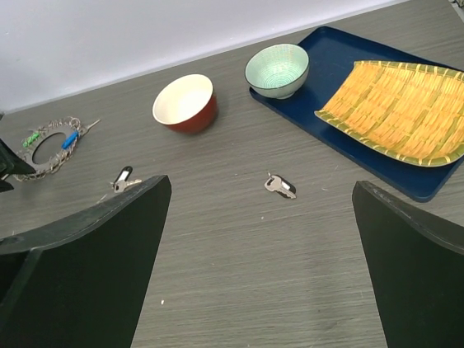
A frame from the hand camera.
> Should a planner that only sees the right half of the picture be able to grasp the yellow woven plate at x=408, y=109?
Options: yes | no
yes
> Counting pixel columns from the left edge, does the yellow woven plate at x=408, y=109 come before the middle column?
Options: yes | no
no
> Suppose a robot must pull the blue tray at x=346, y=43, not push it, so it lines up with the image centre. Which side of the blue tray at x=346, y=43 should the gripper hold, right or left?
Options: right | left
left
